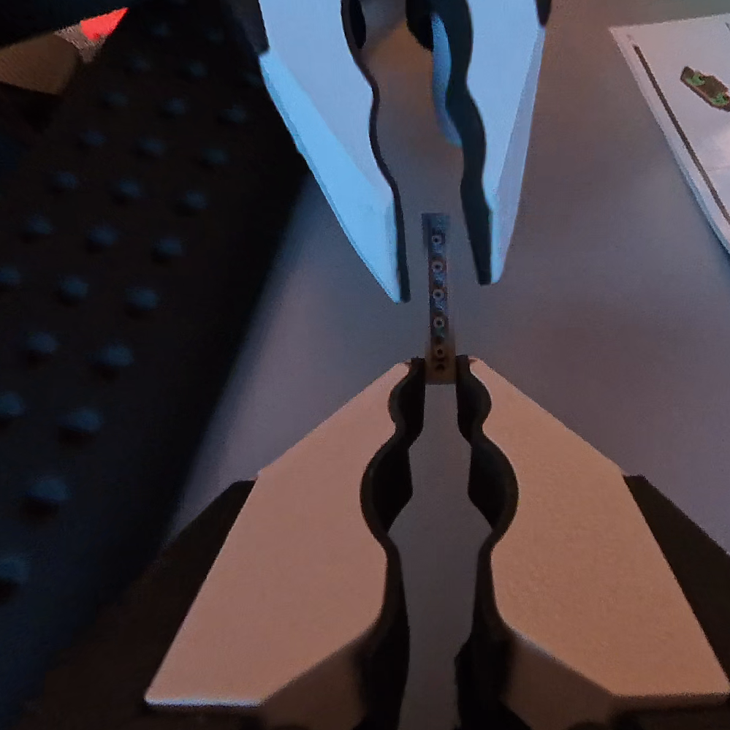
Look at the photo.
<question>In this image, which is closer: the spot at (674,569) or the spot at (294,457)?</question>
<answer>the spot at (674,569)</answer>
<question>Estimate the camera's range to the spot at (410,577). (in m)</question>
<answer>0.167 metres</answer>
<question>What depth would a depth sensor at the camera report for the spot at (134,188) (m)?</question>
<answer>0.229 metres</answer>
